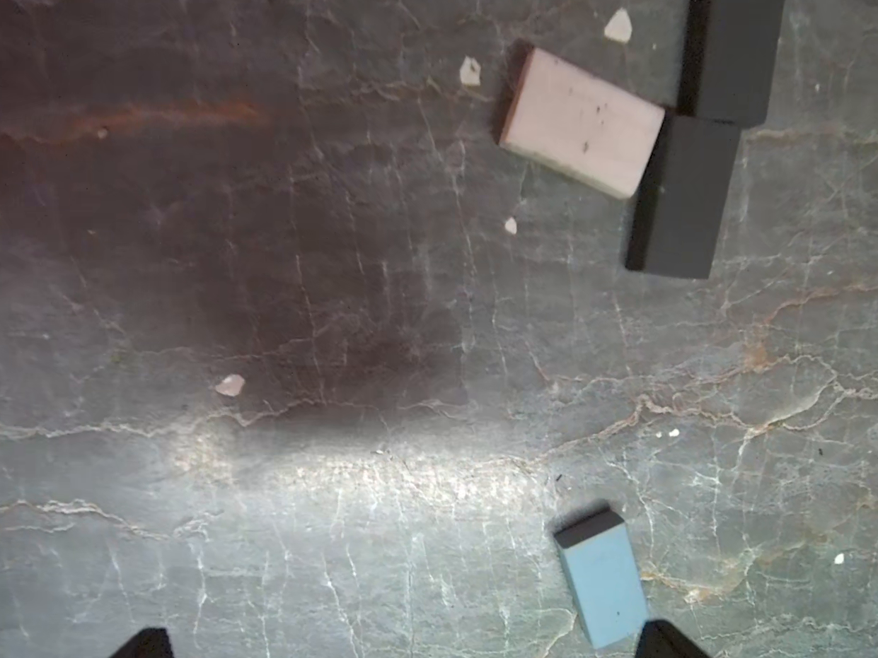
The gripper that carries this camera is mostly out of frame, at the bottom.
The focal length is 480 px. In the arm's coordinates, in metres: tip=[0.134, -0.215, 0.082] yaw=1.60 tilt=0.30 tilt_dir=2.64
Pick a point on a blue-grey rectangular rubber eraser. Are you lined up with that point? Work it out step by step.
Blue-grey rectangular rubber eraser: at (596, 545)
Where the gripper would land: (372, 486)
Gap right in the picture ≈ 0.079 m
Gap up in the picture ≈ -0.023 m
Picture right, in the arm's axes = (cos(yaw), sin(yaw)) = (cos(1.60), sin(1.60)) = (-0.029, 1.000)
Picture up, in the arm's axes = (-sin(yaw), cos(yaw)) = (-1.000, -0.029)
Move = gap right × picture right + gap up × picture up = 0.079 × (-0.029, 1.000) + (-0.023) × (-1.000, -0.029) = (0.021, 0.080) m
New position = tip + move = (0.134, -0.215) + (0.021, 0.080) = (0.155, -0.135) m
Length of the move = √(0.021² + 0.080²) = 0.083 m
Lined up (within 0.02 m)? 0.083 ≥ 0.02, so no
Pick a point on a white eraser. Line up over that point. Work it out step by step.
White eraser: at (576, 124)
Where the gripper would land: (372, 486)
Gap right in the picture ≈ 0.061 m
Gap up in the picture ≈ 0.108 m
Picture right, in the arm's axes = (cos(yaw), sin(yaw)) = (cos(1.60), sin(1.60)) = (-0.029, 1.000)
Picture up, in the arm's axes = (-sin(yaw), cos(yaw)) = (-1.000, -0.029)
Move = gap right × picture right + gap up × picture up = 0.061 × (-0.029, 1.000) + 0.108 × (-1.000, -0.029) = (-0.110, 0.058) m
New position = tip + move = (0.134, -0.215) + (-0.110, 0.058) = (0.024, -0.157) m
Length of the move = √((-0.110)² + 0.058²) = 0.124 m
Already lined up (within 0.02 m)? 0.124 ≥ 0.02, so no
